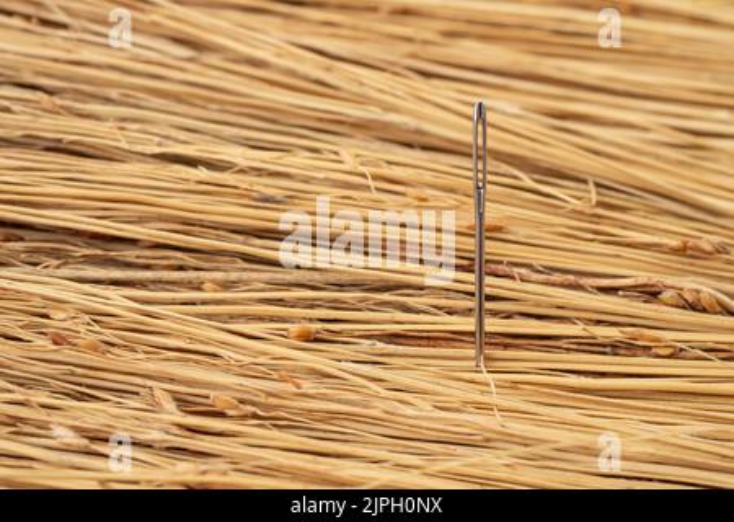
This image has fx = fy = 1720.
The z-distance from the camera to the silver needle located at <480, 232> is 23.7 cm.
